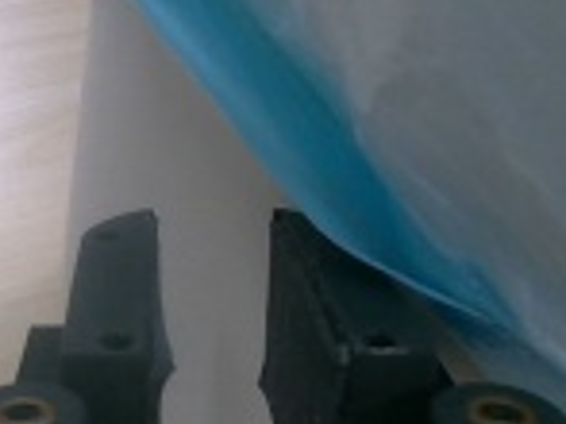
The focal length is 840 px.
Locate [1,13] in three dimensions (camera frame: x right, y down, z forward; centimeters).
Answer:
(-11.0, -7.8, 31.5)

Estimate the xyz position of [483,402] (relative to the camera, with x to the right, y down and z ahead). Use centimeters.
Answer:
(1.7, 1.7, 7.6)

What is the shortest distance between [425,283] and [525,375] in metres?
0.014

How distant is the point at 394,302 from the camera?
0.088 metres

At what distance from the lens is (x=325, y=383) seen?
0.267ft

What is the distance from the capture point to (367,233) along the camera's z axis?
95 millimetres

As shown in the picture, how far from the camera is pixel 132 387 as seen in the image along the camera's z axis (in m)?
0.076

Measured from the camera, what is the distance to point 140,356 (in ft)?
0.251

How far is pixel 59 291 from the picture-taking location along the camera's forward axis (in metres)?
0.219

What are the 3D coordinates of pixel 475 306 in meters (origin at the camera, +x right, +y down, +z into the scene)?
(0.020, 0.010, 0.095)

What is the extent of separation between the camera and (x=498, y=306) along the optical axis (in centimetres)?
9.5

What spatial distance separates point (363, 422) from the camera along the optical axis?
79 mm

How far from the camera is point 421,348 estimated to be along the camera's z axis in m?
0.080
